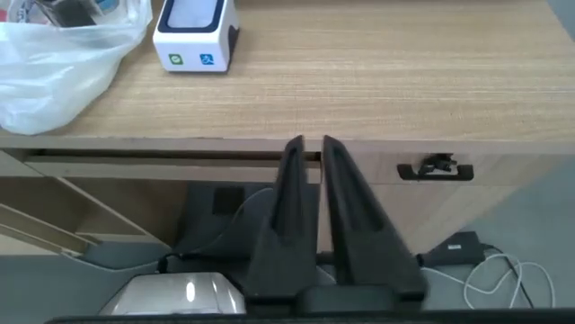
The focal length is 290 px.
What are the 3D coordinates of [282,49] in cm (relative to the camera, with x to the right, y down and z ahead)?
(-0.8, -17.9, 47.1)

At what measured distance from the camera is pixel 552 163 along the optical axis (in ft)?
1.306

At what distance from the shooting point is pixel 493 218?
108.0 centimetres

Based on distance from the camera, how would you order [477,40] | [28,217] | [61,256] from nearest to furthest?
[477,40]
[28,217]
[61,256]

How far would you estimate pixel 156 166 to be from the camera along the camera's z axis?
43.7 cm

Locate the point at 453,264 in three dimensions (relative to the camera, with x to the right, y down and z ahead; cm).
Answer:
(54.2, 33.9, 95.2)

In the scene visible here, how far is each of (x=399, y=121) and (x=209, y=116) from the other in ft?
0.832

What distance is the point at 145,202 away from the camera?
893 mm

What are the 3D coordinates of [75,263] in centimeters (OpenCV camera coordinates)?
(-72.5, 35.2, 99.1)

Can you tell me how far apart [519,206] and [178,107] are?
1.268 m

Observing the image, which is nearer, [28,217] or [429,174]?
[429,174]

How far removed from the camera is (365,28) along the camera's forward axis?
1.623ft

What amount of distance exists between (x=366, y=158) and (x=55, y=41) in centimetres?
42.3

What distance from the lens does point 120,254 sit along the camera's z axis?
1004 mm

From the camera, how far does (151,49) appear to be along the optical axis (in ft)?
1.563

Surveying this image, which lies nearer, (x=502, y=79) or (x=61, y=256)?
(x=502, y=79)

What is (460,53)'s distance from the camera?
1.489 feet

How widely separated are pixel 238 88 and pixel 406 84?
0.796 ft

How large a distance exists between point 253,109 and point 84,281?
0.959 meters

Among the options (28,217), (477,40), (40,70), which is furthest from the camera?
(28,217)

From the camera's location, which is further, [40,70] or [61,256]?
[61,256]

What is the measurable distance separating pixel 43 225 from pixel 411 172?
1.041m

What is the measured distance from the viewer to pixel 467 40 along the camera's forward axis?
0.470 m
